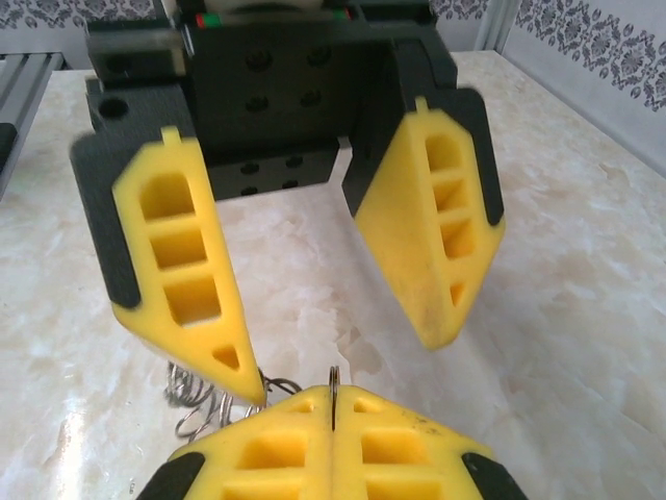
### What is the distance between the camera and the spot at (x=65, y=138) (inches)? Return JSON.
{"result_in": 17.8}

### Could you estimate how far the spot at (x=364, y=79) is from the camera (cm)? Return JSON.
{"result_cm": 12.3}

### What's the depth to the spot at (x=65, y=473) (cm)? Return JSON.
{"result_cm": 22.9}

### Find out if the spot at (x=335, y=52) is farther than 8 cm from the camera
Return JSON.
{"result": true}

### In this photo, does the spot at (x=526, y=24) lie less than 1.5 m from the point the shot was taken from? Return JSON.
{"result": true}

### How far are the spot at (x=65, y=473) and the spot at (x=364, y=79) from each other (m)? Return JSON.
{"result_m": 0.261}

